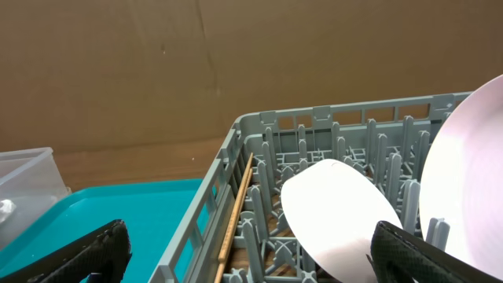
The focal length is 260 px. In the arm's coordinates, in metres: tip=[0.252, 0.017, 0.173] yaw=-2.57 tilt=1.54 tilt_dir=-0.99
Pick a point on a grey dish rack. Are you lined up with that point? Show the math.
Grey dish rack: pixel (383, 148)
Spot straight below the gripper: below the picture
Gap right in the picture ≈ 0.168 m
Gap up in the picture ≈ 0.246 m
Picture right, in the arm's axes = (cos(yaw), sin(yaw)) = (cos(-2.57), sin(-2.57)) = (-0.841, -0.541)
Picture up, in the arm's axes = (-sin(yaw), cos(yaw)) = (0.541, -0.841)
Move = gap right · picture right + gap up · picture up = 0.168 · (-0.841, -0.541) + 0.246 · (0.541, -0.841) = (-0.008, -0.298) m
Target = tip + move = (0.252, 0.017) + (-0.008, -0.298) = (0.244, -0.281) m
Length of the move = √((-0.008)² + (-0.298)²) = 0.298 m
Lined up (within 0.02 m)? 0.298 ≥ 0.02, so no
